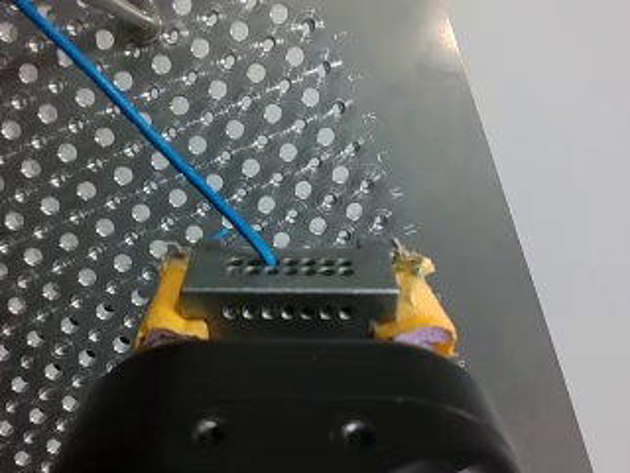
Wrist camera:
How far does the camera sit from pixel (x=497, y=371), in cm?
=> Roughly 35.6 centimetres
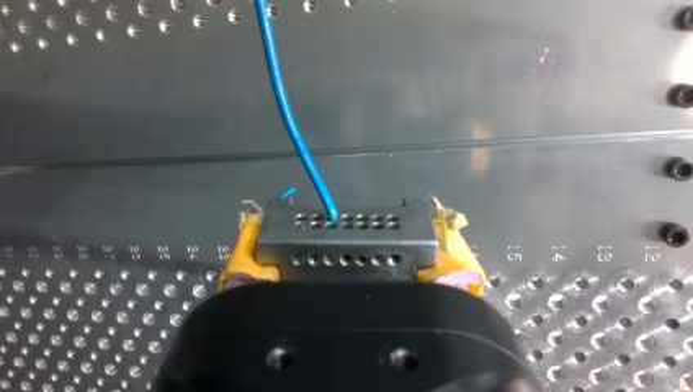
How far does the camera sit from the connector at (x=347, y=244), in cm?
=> Roughly 11.7 centimetres
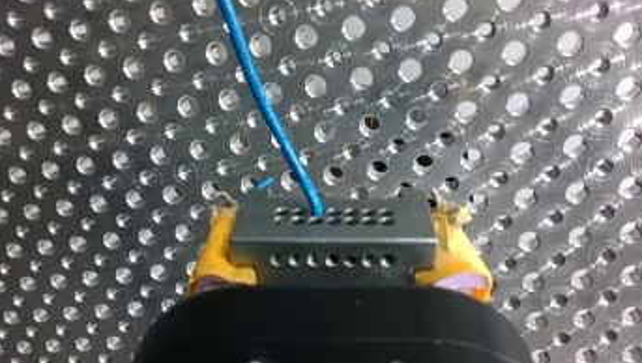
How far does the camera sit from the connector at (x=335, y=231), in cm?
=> Roughly 12.2 centimetres
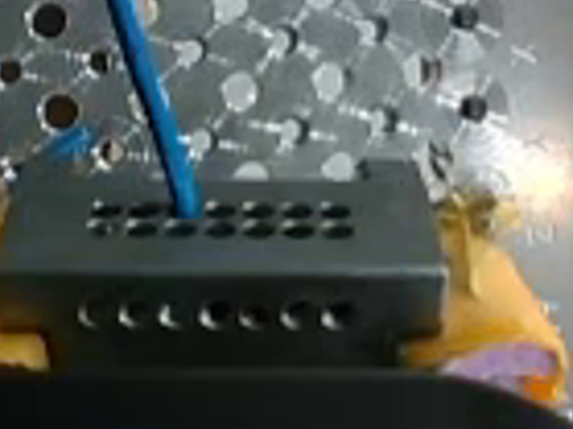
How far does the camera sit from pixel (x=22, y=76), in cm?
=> Roughly 27.7 centimetres
